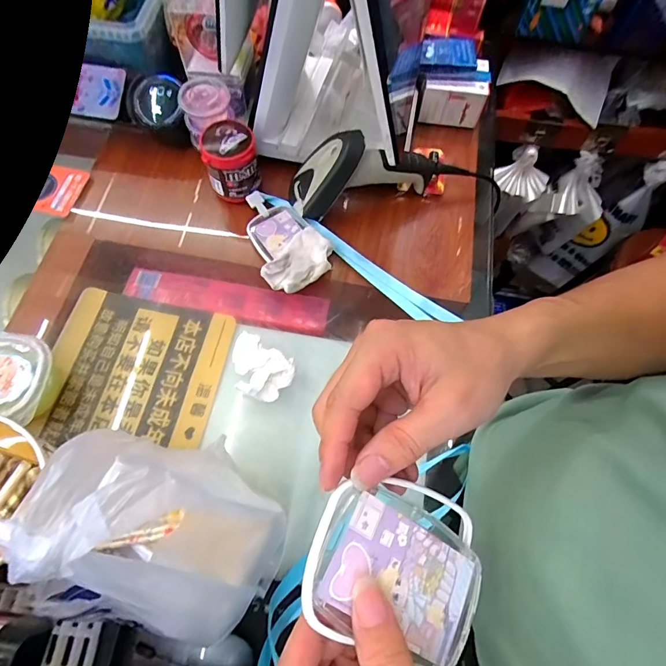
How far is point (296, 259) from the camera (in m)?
0.478
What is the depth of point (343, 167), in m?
0.481
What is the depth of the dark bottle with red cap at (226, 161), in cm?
51.9
